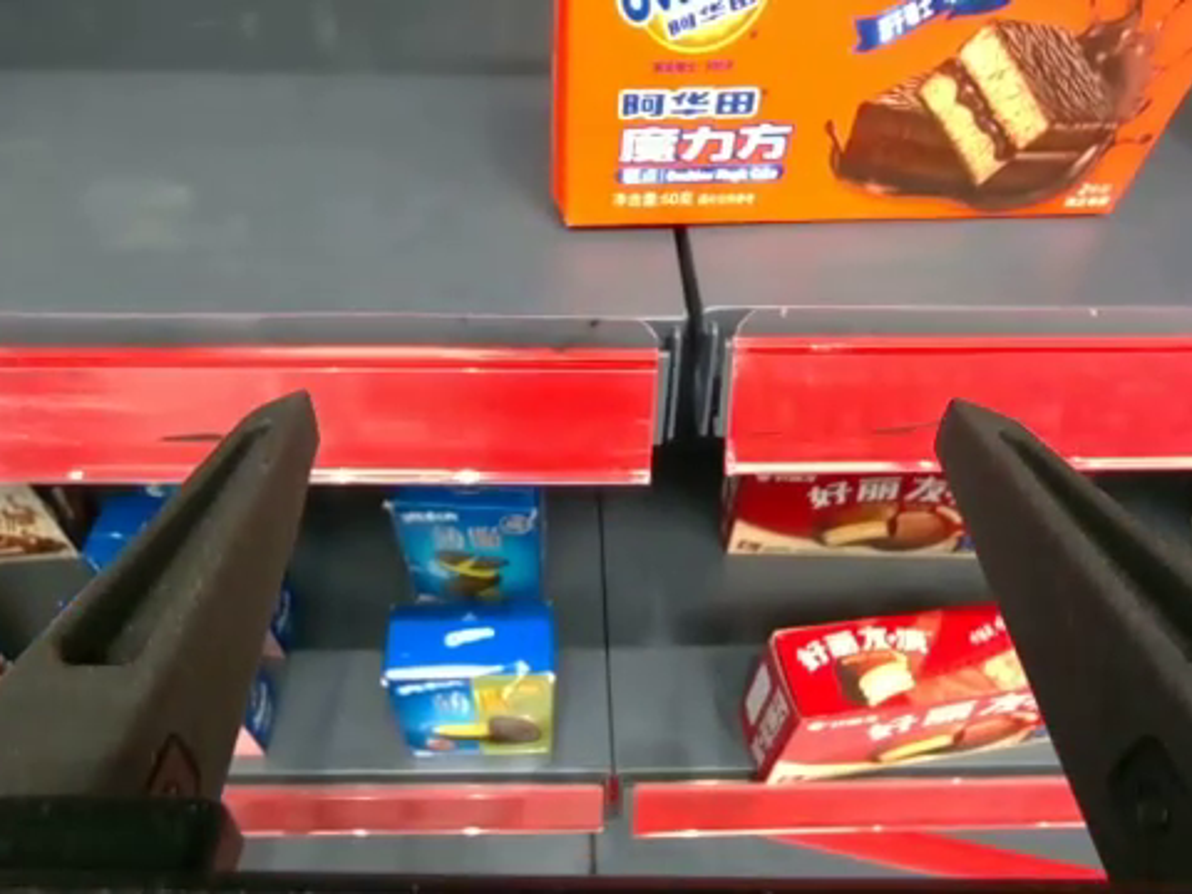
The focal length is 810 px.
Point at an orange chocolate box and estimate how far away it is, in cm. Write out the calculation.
Pixel: (875, 100)
Endpoints: (552, 114), (1173, 114)
Size in the image = 1173 - 552 = 621 px
True size ≈ 17.5 cm
Distance from the camera = focal length · true size / size in the image = 810 · 17.5 / 621 = 22.8 cm
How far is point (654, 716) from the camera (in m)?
0.577
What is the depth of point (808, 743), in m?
0.494
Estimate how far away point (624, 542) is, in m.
0.662
